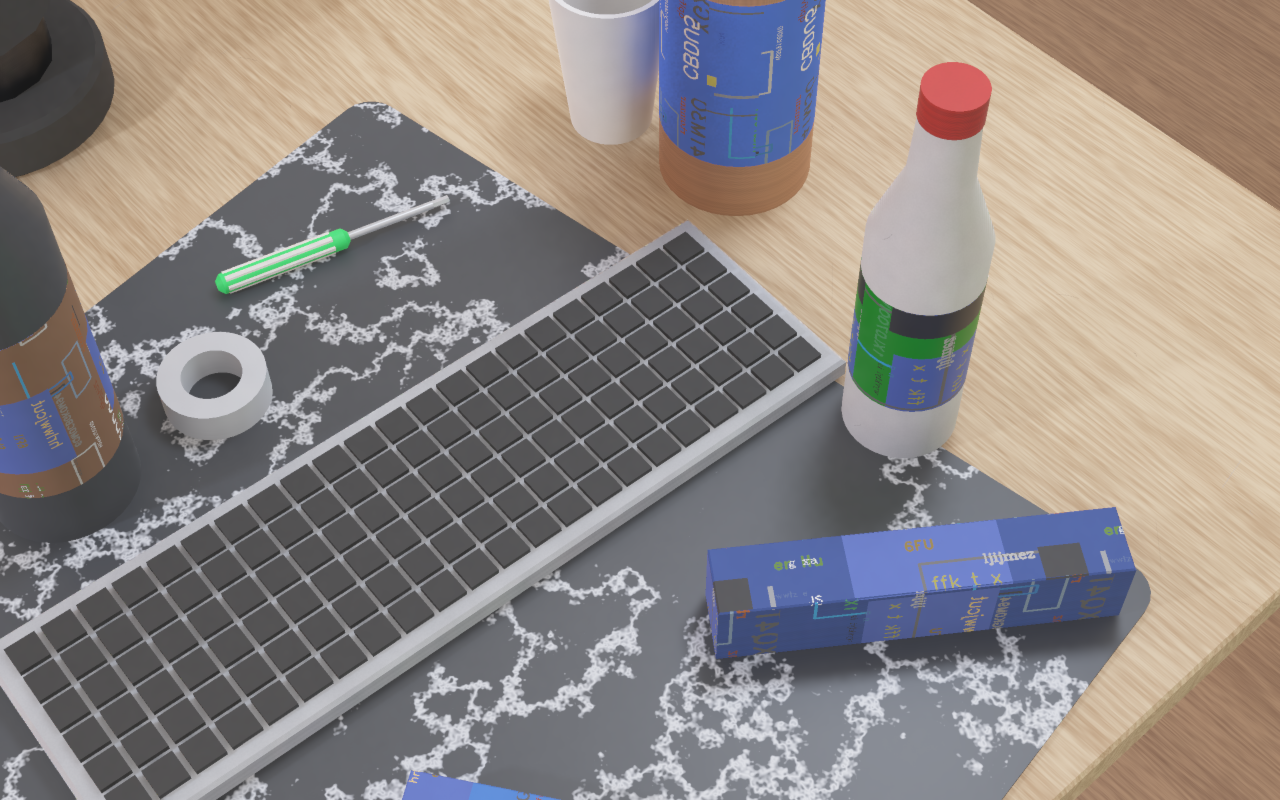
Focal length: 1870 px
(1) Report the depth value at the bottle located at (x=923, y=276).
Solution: 84.5 centimeters.
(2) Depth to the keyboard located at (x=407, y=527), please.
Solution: 91.3 centimeters.
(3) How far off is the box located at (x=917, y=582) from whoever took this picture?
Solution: 86.3 centimeters.
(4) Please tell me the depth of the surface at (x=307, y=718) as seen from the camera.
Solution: 85.5 centimeters.
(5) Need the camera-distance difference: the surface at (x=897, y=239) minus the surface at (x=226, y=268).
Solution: -19.4 centimeters.
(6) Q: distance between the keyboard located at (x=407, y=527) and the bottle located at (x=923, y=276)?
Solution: 27.8 centimeters.
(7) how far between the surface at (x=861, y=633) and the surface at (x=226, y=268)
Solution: 41.1 centimeters.
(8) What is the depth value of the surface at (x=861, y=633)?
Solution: 88.4 centimeters.
